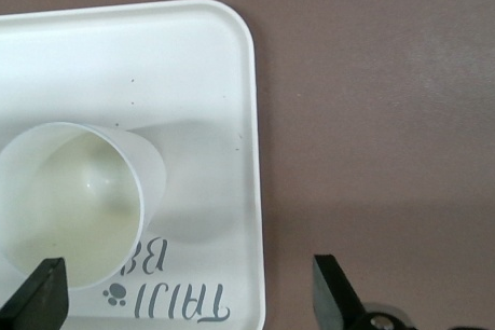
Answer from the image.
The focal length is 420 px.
Question: If x were measured leftward from the right edge, which of the cream bear tray at (163, 71) and the image centre would have the higher x, the centre or the object?
Answer: the object

Question: If I widen the canvas only on the side where the cup at (74, 195) lies relative to the gripper, do I extend the right or left edge?
Answer: left

